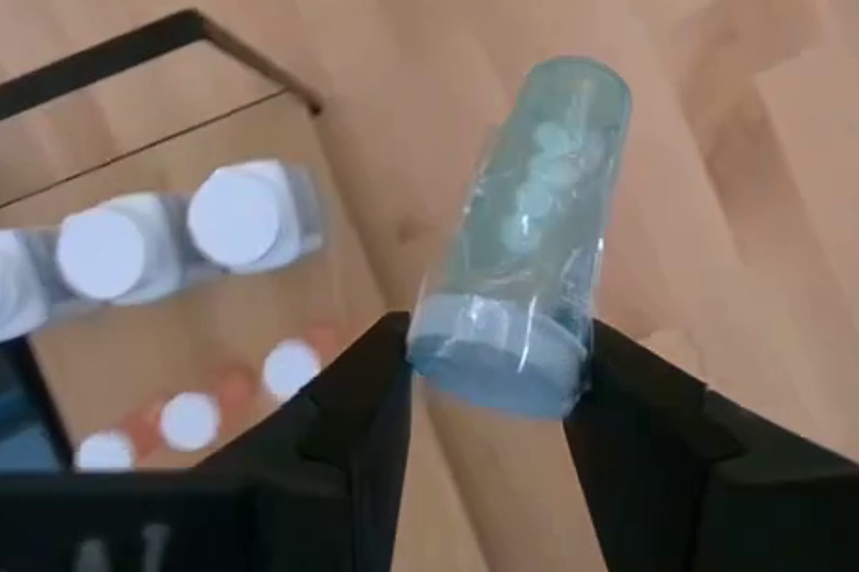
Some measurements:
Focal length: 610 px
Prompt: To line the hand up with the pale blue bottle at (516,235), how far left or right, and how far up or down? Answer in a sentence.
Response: For the TCP to aim directly at the pale blue bottle at (516,235), the required in-plane correction is 0.002 m right and 0.022 m up.

